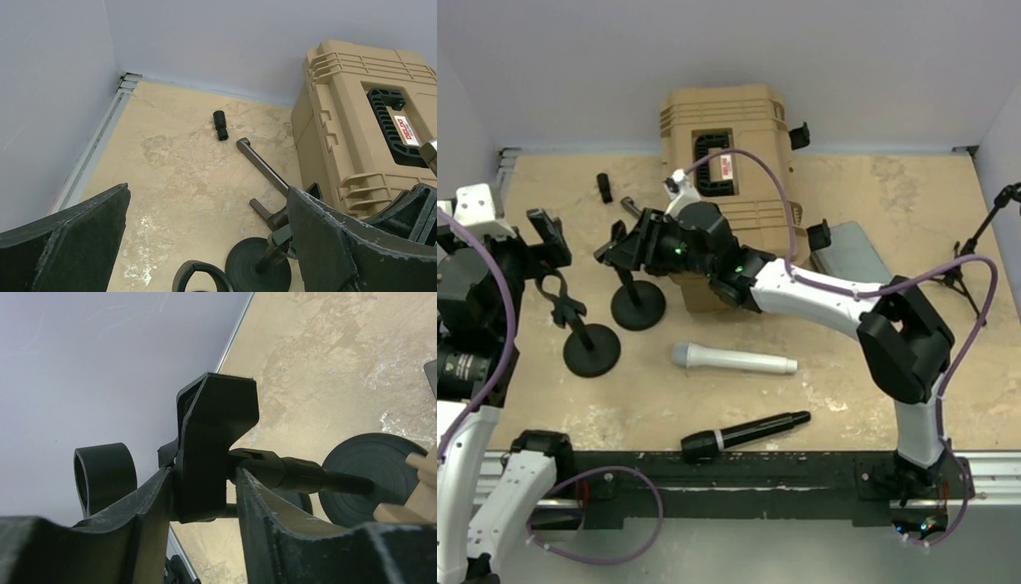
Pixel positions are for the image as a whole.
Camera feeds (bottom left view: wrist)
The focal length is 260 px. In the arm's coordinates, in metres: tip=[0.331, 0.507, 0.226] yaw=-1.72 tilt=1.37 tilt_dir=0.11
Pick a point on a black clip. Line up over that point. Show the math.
Black clip: at (211, 432)
Spot straight below the gripper: (363, 519)
Gap right in the image ≈ 0.023 m (measured in the arm's xy plane; from this camera angle, the point appears left of the landing spot)
Gap up in the image ≈ 0.022 m
Image right, in the arm's axes = (cos(yaw), sin(yaw)) = (cos(-1.72), sin(-1.72)) = (-0.149, -0.989)
Image up, in the arm's axes = (-sin(yaw), cos(yaw)) = (0.989, -0.149)
Move = gap right * image right + gap up * image up = 0.023 * (-0.149, -0.989) + 0.022 * (0.989, -0.149) = (0.018, -0.026) m
Target = tip + move = (0.331, 0.507) + (0.018, -0.026) = (0.349, 0.481) m
Distance to move = sqrt(0.018^2 + (-0.026)^2) = 0.032 m
Lined up already (within 0.02 m)? 0.032 >= 0.02, so no
